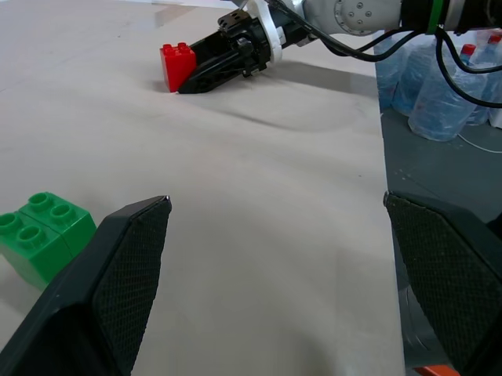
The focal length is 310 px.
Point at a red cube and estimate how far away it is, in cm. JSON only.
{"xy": [176, 66], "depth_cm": 29.7}
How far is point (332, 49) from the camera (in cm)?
32.9
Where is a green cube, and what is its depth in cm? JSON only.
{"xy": [39, 236], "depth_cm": 13.2}
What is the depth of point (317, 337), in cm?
14.4
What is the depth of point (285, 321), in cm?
14.9
